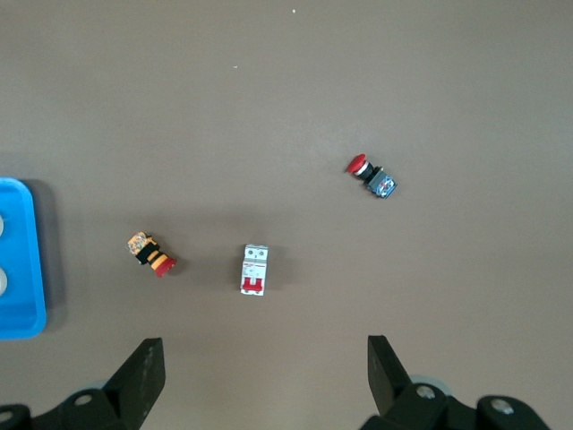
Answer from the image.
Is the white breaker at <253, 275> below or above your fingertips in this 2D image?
above
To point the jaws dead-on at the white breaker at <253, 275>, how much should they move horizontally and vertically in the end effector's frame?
left: 3.9 cm, then down: 7.3 cm
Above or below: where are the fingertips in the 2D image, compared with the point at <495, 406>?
above
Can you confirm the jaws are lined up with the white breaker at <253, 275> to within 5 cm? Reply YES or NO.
NO
